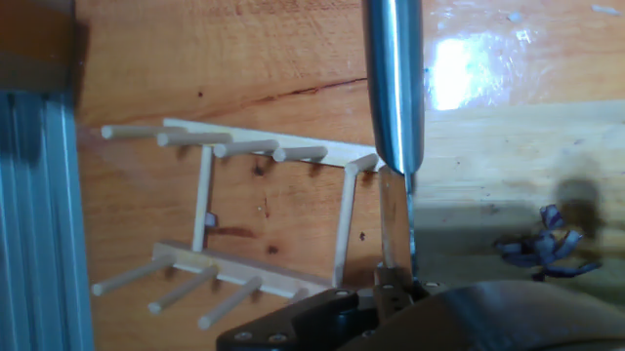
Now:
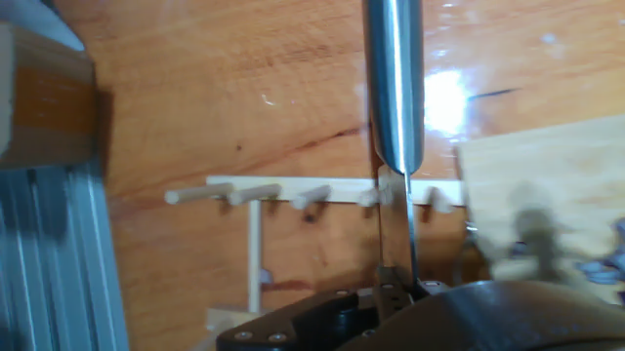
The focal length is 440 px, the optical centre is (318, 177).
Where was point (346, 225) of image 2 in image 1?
[292, 181]
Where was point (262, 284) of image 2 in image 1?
[206, 226]
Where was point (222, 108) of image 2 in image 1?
[188, 53]
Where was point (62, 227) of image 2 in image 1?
[36, 151]
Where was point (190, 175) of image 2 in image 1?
[153, 116]
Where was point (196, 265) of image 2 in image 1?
[151, 202]
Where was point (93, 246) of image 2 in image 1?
[61, 172]
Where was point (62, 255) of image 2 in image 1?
[34, 178]
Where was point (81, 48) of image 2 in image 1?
out of view
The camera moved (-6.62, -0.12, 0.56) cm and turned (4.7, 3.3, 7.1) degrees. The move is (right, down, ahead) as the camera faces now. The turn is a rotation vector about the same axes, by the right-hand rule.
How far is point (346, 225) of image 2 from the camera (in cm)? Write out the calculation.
Same point in image 1: (292, 181)
Lens distortion: small
Without the rotation = (292, 181) rotated by (-4.7, -3.3, -7.1) degrees = (269, 222)
Disparity in x = 269 - 346 = -77 px
Pixels from centre = 269 - 318 = -49 px
Depth = (focal length * move right - pixels from centre * move ahead) / disparity = (440 * (-6.62) - (-49) * 0.56) / (-77) = (-2912.8 - (-27.44)) / (-77) = -2885.36 / (-77) = 37.5 cm
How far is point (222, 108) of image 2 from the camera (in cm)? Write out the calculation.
Same point in image 1: (188, 53)
Lens distortion: small
Without the rotation = (188, 53) rotated by (-4.7, -3.3, -7.1) degrees = (150, 108)
Disparity in x = 150 - 222 = -72 px
Pixels from centre = 150 - 318 = -168 px
Depth = (focal length * move right - pixels from centre * move ahead) / disparity = (440 * (-6.62) - (-168) * 0.56) / (-72) = (-2912.8 - (-94.08)) / (-72) = -2818.72 / (-72) = 39.1 cm
